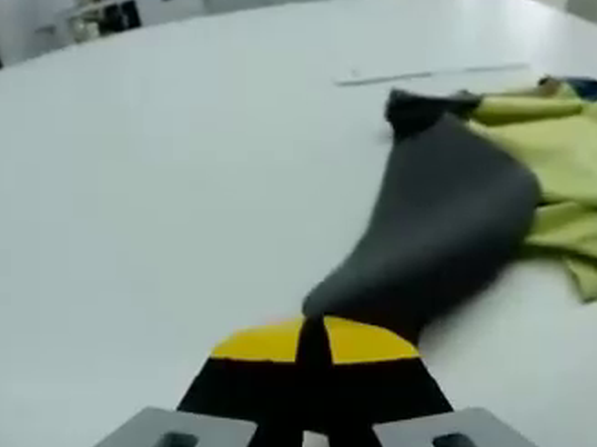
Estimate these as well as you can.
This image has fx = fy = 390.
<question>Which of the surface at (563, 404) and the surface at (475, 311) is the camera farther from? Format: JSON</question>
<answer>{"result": "surface at (475, 311)"}</answer>
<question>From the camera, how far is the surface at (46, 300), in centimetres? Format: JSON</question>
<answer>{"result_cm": 22.5}</answer>
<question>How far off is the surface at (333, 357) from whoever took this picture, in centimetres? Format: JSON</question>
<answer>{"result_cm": 9.1}</answer>
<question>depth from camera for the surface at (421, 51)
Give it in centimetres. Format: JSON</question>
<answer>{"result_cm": 51.1}</answer>
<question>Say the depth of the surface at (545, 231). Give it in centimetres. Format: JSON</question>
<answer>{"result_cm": 21.0}</answer>
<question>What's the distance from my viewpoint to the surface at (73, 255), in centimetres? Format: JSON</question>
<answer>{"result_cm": 25.8}</answer>
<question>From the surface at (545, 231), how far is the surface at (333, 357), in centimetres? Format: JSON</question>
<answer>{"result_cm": 19.0}</answer>
